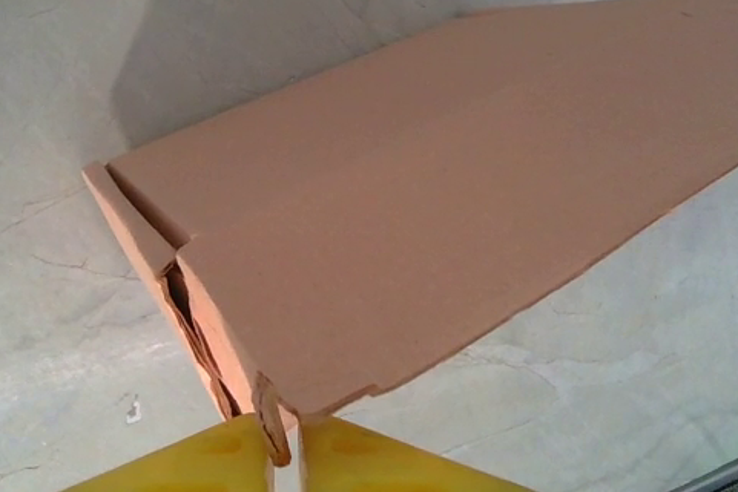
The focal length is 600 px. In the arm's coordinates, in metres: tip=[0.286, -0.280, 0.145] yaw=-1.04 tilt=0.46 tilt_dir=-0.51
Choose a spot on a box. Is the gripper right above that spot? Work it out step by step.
Box: pixel (330, 235)
Going straight down, the gripper lands at: (138, 244)
Gap right in the picture ~ 0.010 m
Gap up in the picture ~ 0.031 m
Picture right, in the arm's axes = (cos(yaw), sin(yaw)) = (cos(-1.04), sin(-1.04)) = (0.506, -0.862)
Picture up, in the arm's axes = (-sin(yaw), cos(yaw)) = (0.862, 0.506)
Move = gap right * picture right + gap up * picture up = 0.010 * (0.506, -0.862) + 0.031 * (0.862, 0.506) = (0.032, 0.007) m
Target = tip + move = (0.286, -0.280) + (0.032, 0.007) = (0.318, -0.273) m
Length of the move = sqrt(0.032**2 + 0.007**2) = 0.033 m
Lined up (within 0.02 m)? 0.033 >= 0.02, so no
